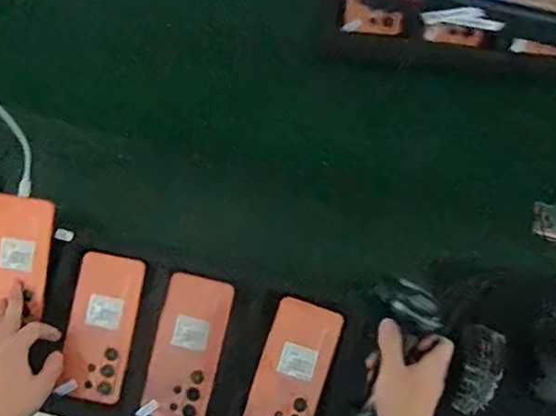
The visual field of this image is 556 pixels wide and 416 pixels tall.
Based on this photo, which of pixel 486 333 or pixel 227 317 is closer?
pixel 227 317

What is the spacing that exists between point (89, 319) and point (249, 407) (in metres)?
0.22

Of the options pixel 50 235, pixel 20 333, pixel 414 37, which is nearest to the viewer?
pixel 20 333

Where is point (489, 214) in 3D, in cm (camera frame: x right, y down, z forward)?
(29.2, 1.1, 78.3)

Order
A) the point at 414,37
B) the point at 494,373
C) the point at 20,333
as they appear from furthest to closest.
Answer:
the point at 414,37 → the point at 494,373 → the point at 20,333

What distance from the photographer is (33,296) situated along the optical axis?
0.63 meters

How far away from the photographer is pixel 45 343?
60.8cm

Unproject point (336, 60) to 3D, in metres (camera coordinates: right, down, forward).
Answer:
(0.086, -0.222, 0.838)

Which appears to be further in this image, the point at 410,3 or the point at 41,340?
the point at 410,3

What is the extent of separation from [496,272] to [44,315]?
59.1cm

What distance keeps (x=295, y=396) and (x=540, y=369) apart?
324 mm

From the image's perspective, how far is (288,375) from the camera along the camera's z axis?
638mm

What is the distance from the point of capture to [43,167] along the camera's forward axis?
0.63 meters

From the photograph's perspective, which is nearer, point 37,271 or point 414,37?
point 37,271

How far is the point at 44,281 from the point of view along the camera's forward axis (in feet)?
2.08

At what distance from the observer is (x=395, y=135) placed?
86.4 centimetres

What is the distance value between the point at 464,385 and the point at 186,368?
14.23 inches

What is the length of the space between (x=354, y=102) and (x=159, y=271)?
415mm

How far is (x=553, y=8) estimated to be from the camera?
0.30 m

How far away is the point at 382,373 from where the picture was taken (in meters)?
0.60

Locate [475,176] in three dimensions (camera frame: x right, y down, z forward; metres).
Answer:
(0.283, -0.045, 0.812)

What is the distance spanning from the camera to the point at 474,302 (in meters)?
0.75

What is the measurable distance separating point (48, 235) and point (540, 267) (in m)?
0.64
